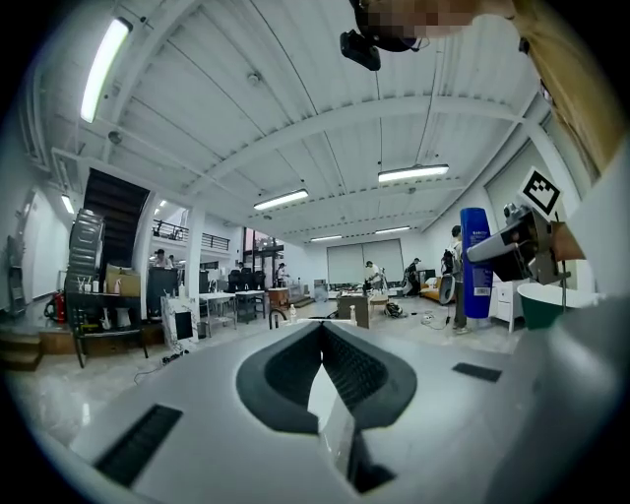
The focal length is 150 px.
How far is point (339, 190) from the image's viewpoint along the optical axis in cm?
296.8

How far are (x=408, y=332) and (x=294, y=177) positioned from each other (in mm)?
3387

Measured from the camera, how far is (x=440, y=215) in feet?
12.976

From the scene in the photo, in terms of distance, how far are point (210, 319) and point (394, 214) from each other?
5.488m

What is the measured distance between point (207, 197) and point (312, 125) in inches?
106.11

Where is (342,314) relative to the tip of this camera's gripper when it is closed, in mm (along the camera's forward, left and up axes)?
(2174, -388, -987)

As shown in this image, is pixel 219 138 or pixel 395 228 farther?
pixel 395 228

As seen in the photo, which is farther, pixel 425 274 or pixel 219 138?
pixel 425 274

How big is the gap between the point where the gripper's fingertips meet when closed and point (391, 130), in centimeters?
236.4

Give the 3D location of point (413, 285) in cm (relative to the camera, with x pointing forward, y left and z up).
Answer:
(503.6, -367.9, -136.1)

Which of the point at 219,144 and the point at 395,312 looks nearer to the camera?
the point at 219,144

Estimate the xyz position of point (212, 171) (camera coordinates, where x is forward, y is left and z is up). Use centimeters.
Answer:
(194.8, 170.8, 127.8)

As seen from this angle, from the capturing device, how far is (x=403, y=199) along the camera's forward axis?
3.364 meters

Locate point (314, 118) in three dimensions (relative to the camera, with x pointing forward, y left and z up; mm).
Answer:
(1360, 35, 1497)

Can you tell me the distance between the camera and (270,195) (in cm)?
298.0

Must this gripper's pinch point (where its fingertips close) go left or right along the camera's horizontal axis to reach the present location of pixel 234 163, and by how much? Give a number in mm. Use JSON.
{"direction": "left", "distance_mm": 1181}

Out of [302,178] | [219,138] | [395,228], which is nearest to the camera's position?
[219,138]

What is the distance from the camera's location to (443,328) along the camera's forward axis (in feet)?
6.390

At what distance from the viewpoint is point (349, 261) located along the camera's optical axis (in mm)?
5352

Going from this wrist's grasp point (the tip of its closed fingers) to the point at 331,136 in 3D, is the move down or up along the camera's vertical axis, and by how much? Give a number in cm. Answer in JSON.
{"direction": "up", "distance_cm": 155.6}

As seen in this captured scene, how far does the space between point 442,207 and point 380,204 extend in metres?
1.947

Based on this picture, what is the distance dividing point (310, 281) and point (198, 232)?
3.936 metres

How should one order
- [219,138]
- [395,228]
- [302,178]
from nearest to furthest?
[219,138] → [302,178] → [395,228]

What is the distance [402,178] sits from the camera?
8.341 feet

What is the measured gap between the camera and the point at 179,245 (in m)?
5.680

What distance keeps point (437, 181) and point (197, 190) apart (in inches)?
184.88

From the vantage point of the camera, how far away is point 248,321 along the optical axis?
3.344m
